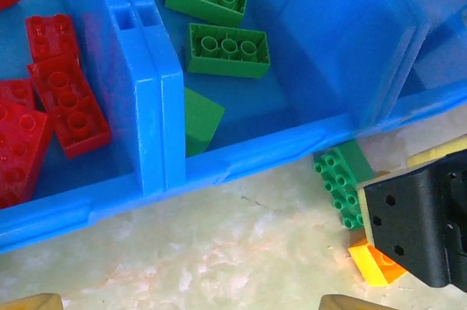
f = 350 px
If the green brick near (342, 167) is pushed straight away from the long green lego near (218, 51), which way does the green brick near (342, 167) slide in the image, left or right? Format: JSON
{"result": "right"}
To make the long green lego near (218, 51) bump the green brick near (342, 167) by a sideways shove, should the shove go rightward or leftward, as the camera sees it? Format: JSON
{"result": "rightward"}
If pixel rows were numbered from the bottom of the photo upward, which of the long green lego near (218, 51) or the green brick near (342, 167) would sit on a lower-numbered row? Format: JSON
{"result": "the green brick"}
Does moving the blue tray near (353, 73) to the image centre require increasing its x-coordinate? Format: JSON
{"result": "no"}
